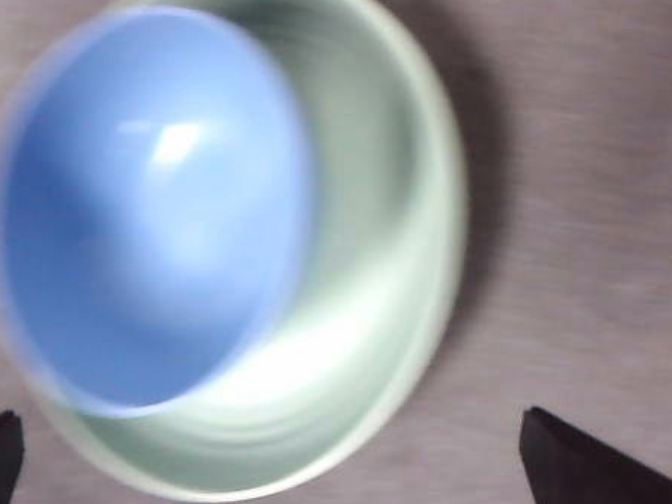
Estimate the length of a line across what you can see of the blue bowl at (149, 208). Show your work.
Physical span ~ 14.0 cm
Edges: (123, 416), (174, 7)
Span in the image = sqrt((174 - 123)**2 + (416 - 7)**2) = 412 px
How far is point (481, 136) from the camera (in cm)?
23.4
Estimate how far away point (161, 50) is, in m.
0.252
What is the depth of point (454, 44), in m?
0.239
